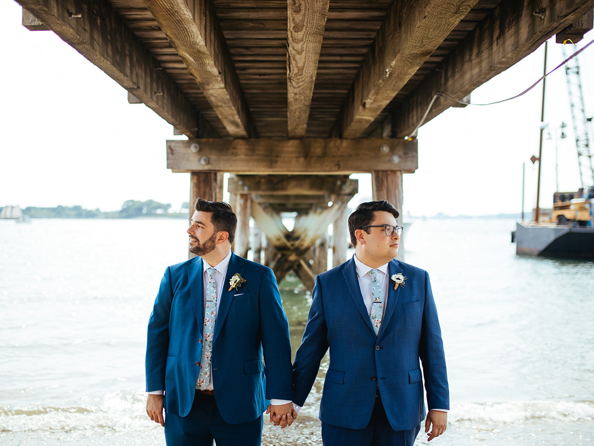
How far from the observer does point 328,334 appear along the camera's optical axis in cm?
215

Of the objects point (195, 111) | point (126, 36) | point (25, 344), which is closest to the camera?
point (126, 36)

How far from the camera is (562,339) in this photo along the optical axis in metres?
9.46

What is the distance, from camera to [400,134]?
507 cm

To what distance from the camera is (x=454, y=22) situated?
2.16 meters

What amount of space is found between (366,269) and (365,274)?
0.02 metres

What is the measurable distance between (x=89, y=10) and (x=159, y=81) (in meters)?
1.38

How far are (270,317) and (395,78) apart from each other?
1.77 metres

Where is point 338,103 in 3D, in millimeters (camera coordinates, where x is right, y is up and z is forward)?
(462, 1339, 4985)

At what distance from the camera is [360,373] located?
2042 millimetres

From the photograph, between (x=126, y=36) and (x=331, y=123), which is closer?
(x=126, y=36)

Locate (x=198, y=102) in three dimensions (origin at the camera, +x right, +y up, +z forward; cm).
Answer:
(-111, 136, 500)

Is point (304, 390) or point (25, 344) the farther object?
point (25, 344)

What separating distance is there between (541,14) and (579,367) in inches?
267

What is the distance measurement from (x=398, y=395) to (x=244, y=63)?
2.86m

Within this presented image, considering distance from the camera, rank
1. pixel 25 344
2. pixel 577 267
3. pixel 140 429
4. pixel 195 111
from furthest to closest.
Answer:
pixel 577 267 → pixel 25 344 → pixel 195 111 → pixel 140 429

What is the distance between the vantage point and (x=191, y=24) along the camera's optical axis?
2.20 metres

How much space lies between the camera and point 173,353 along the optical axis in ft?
7.24

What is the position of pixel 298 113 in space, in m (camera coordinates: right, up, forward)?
(0.01, 0.99, 4.02)

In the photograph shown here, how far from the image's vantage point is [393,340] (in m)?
2.05

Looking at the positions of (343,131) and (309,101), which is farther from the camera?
(343,131)

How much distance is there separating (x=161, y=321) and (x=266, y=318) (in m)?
0.55

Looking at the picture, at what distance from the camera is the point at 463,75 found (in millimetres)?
3342
